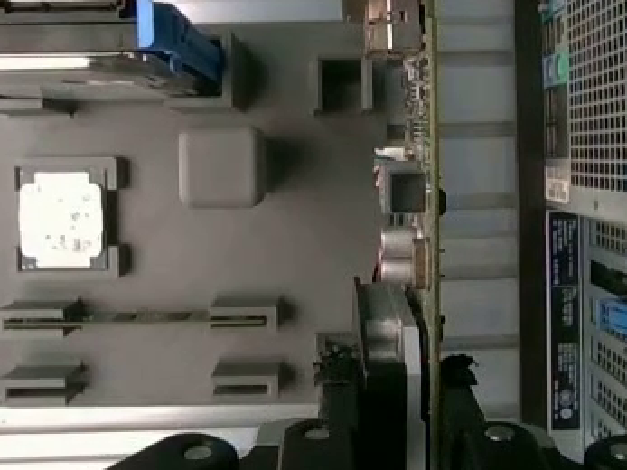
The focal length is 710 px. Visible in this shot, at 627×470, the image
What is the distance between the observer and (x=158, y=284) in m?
0.40

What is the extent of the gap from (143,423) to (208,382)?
4.6 centimetres

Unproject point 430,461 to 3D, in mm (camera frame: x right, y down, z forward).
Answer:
(22, 42, 134)

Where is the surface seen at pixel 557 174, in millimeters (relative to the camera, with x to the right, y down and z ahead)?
(123, -30, 350)

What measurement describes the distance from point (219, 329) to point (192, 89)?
136 mm

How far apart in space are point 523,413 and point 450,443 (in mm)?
288

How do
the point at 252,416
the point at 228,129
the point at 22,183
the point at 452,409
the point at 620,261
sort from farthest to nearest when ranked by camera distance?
the point at 252,416, the point at 22,183, the point at 620,261, the point at 228,129, the point at 452,409

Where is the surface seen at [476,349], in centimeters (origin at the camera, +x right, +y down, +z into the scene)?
(9.1, 6.4, 39.9)

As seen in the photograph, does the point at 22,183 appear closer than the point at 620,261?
No

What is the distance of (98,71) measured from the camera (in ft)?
0.84

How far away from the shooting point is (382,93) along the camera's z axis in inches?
15.06

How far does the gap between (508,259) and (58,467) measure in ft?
0.91

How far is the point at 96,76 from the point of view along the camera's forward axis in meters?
0.27

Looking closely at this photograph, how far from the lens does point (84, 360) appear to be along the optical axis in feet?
1.33

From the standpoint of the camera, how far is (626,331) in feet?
0.86

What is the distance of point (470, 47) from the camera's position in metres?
0.38

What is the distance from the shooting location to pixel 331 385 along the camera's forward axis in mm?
136

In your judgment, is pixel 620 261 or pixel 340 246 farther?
pixel 340 246

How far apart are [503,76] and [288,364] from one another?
197 millimetres

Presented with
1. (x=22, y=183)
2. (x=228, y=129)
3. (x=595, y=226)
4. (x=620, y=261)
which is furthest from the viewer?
(x=22, y=183)

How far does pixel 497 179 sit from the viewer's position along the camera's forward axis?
38.7 centimetres

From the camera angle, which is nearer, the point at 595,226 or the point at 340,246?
the point at 595,226

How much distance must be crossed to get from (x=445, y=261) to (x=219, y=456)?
306 millimetres
